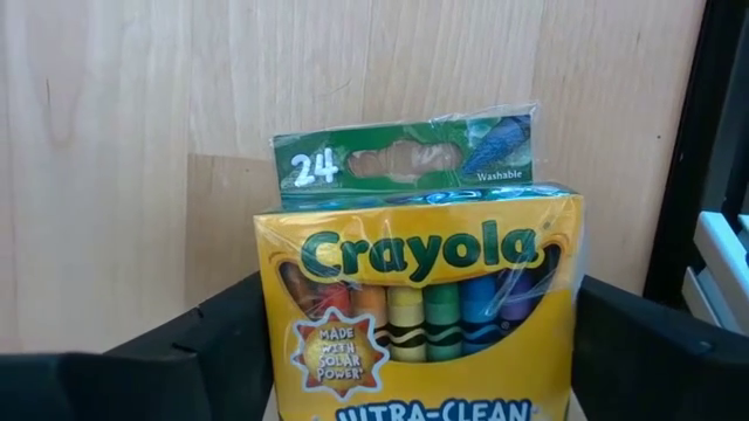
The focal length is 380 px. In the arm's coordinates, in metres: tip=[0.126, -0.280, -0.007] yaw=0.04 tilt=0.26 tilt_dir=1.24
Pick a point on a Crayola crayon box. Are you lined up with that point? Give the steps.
Crayola crayon box: at (424, 297)
Where the gripper would land: (412, 280)
Gap right in the image ≈ -0.004 m
Gap up in the image ≈ 0.005 m, ignoring height (the point only appears below the landing spot because of the viewpoint)
Image right, in the arm's axes = (cos(yaw), sin(yaw)) = (cos(0.04), sin(0.04)) = (0.999, 0.040)
Image up, in the arm's axes = (-sin(yaw), cos(yaw)) = (-0.040, 0.999)
Move = gap right * image right + gap up * image up = -0.004 * (0.999, 0.040) + 0.005 * (-0.040, 0.999) = (-0.004, 0.005) m
Target = tip + move = (0.126, -0.280) + (-0.004, 0.005) = (0.122, -0.275) m
Length of the move = sqrt((-0.004)^2 + 0.005^2) = 0.006 m
Lined up (within 0.02 m)? 0.006 < 0.02, so yes
